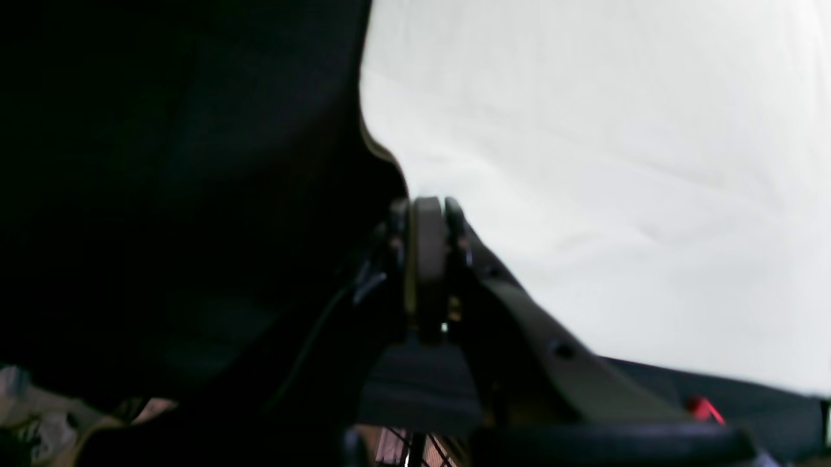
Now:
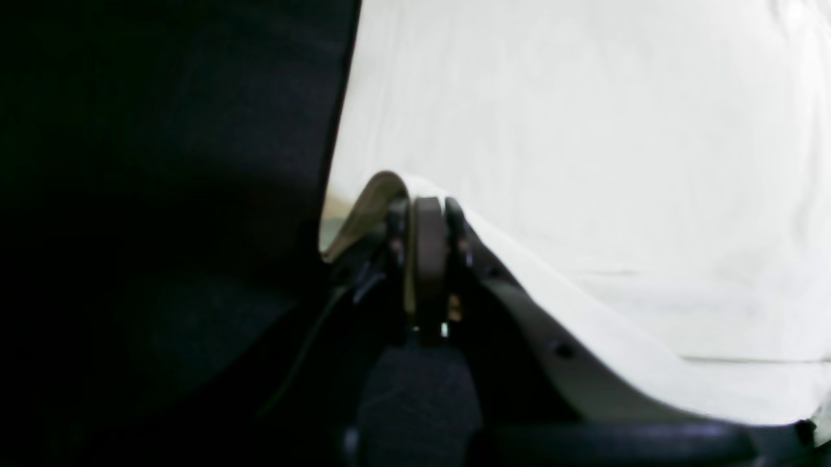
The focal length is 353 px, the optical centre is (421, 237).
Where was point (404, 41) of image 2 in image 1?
out of view
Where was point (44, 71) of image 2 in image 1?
out of view
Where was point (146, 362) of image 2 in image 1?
[219, 202]
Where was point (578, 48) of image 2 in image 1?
out of view
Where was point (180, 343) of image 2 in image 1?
[249, 189]
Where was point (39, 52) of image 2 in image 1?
out of view
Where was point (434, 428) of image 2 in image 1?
hidden
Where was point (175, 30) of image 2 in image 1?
out of view
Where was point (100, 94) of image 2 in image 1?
out of view
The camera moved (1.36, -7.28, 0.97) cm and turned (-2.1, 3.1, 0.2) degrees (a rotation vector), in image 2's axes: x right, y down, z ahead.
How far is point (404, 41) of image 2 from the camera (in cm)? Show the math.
Match in image 1: out of view, so can't triangulate
Estimated depth ~ 19.2 cm
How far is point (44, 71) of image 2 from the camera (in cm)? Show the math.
Match in image 1: out of view, so can't triangulate
Estimated depth ~ 14.0 cm
